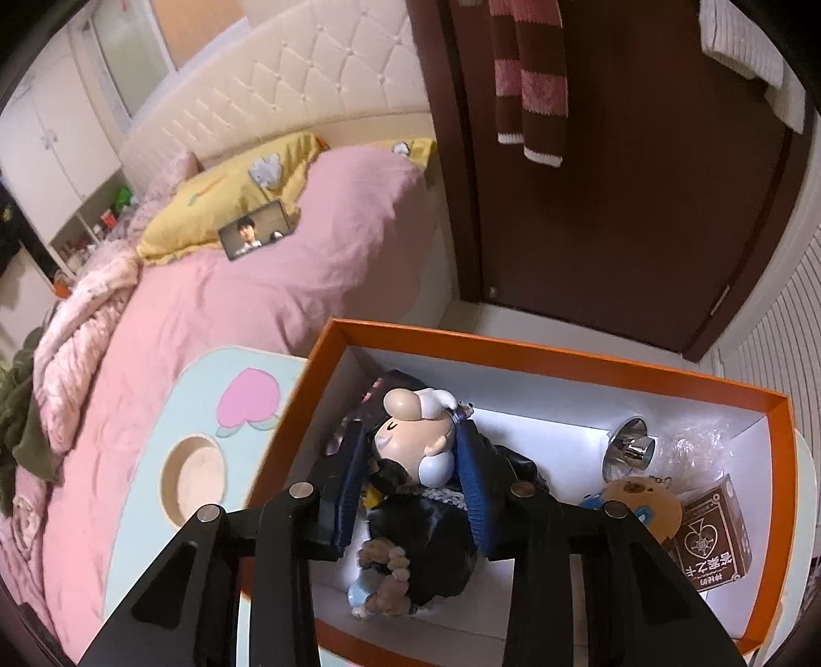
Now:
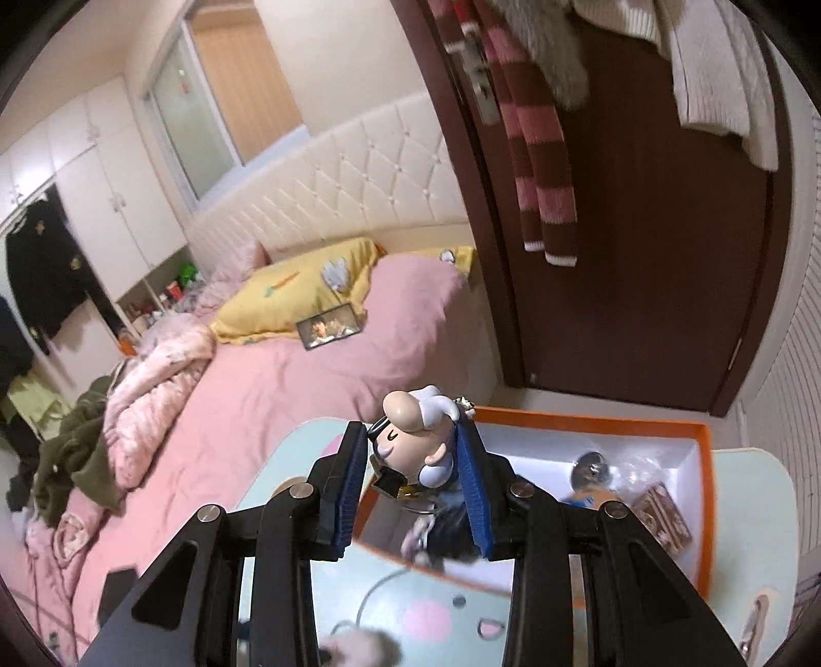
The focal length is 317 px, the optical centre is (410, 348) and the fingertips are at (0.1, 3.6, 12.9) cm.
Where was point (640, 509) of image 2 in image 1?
[695, 514]
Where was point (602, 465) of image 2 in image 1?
[648, 442]
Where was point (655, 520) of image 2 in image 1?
[719, 532]
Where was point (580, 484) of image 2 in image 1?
[619, 470]
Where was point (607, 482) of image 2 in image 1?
[653, 468]
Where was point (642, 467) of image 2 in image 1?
[704, 449]
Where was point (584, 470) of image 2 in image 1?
[624, 449]
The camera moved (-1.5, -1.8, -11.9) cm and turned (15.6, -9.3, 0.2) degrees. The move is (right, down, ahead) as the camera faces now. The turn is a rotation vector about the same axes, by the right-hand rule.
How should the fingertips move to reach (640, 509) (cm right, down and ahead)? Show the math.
Same point in image 1: (695, 514)
Lens distortion: too large to triangulate
Depth ≈ 15.9 cm
Right of the camera ≈ 16.3 cm
Down from the camera ≈ 11.4 cm
Offset = (right, down, depth) − fingertips = (16.3, 11.4, 15.9) − (0.1, 3.6, 12.9) = (16.2, 7.8, 3.0) cm
Would closing now pinch that exact spot? no
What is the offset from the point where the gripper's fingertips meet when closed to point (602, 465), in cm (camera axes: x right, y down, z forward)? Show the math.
Same point in image 1: (648, 442)
Lens distortion: significant, but it mostly cancels in the depth
With the camera's turn undone = (648, 442) rotated by (-15.6, 9.3, -0.2) degrees = (788, 573)
Disparity in x = 788 − 602 = 186 px
Pixels from centre = 788 − 410 = 378 px
Depth = (focal length × move right − pixels from centre × move ahead) ÷ disparity = (317 × (-1.5) − 378 × (-11.9)) ÷ 186 = (-475.5 − (-4498.2)) ÷ 186 = 4022.7 ÷ 186 = 21.6 cm
Right of the camera ≈ 16.0 cm
Down from the camera ≈ 9.7 cm
Offset = (right, down, depth) − fingertips = (16.0, 9.7, 21.6) − (0.1, 3.6, 12.9) = (15.9, 6.1, 8.7) cm
Would closing now pinch that exact spot? no
